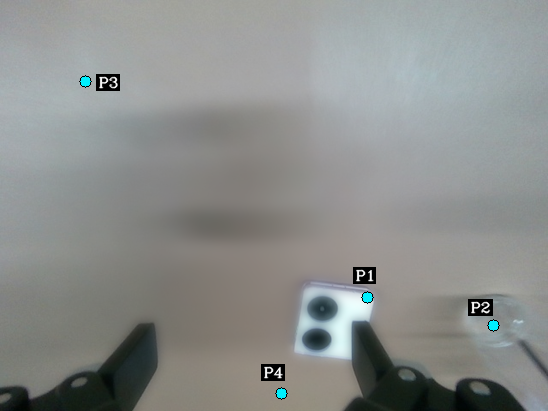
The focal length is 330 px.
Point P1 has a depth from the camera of 0.355 meters.
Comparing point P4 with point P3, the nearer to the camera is point P3.
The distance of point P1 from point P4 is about 0.179 meters.
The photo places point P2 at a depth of 0.358 meters.
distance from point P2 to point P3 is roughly 0.494 meters
